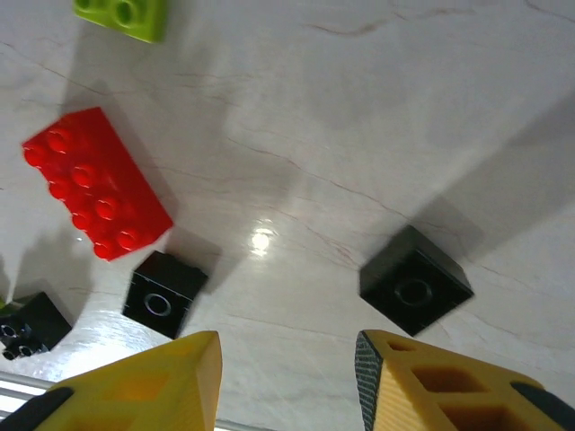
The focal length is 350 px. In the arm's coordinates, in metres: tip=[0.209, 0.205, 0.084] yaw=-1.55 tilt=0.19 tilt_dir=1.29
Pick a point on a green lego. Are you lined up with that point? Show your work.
Green lego: at (140, 18)
Spot straight below the gripper: (318, 229)
Error right in the image ≈ -0.064 m
Error up in the image ≈ 0.086 m
Image right, in the arm's axes = (cos(yaw), sin(yaw)) = (cos(-1.55), sin(-1.55)) = (0.021, -1.000)
Image up, in the arm's axes = (-sin(yaw), cos(yaw)) = (1.000, 0.021)
Move = error right × image right + error up × image up = -0.064 × (0.021, -1.000) + 0.086 × (1.000, 0.021) = (0.085, 0.066) m
Goal = tip + move = (0.209, 0.205) + (0.085, 0.066) = (0.294, 0.271) m
Distance to move = √(0.085² + 0.066²) = 0.108 m
Lined up (within 0.02 m)? 0.108 ≥ 0.02, so no
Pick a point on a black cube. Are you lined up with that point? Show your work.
Black cube: at (410, 282)
Spot straight below the gripper: (318, 229)
Error right in the image ≈ 0.038 m
Error up in the image ≈ -0.010 m
Image right, in the arm's axes = (cos(yaw), sin(yaw)) = (cos(-1.55), sin(-1.55)) = (0.021, -1.000)
Image up, in the arm's axes = (-sin(yaw), cos(yaw)) = (1.000, 0.021)
Move = error right × image right + error up × image up = 0.038 × (0.021, -1.000) + (-0.010) × (1.000, 0.021) = (-0.009, -0.038) m
Goal = tip + move = (0.209, 0.205) + (-0.009, -0.038) = (0.200, 0.167) m
Distance to move = √((-0.009)² + (-0.038)²) = 0.039 m
Lined up (within 0.02 m)? 0.039 ≥ 0.02, so no
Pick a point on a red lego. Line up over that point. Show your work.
Red lego: at (84, 162)
Spot straight below the gripper: (318, 229)
Error right in the image ≈ -0.095 m
Error up in the image ≈ 0.034 m
Image right, in the arm's axes = (cos(yaw), sin(yaw)) = (cos(-1.55), sin(-1.55)) = (0.021, -1.000)
Image up, in the arm's axes = (-sin(yaw), cos(yaw)) = (1.000, 0.021)
Move = error right × image right + error up × image up = -0.095 × (0.021, -1.000) + 0.034 × (1.000, 0.021) = (0.032, 0.096) m
Goal = tip + move = (0.209, 0.205) + (0.032, 0.096) = (0.241, 0.301) m
Distance to move = √(0.032² + 0.096²) = 0.101 m
Lined up already (within 0.02 m)? 0.101 ≥ 0.02, so no
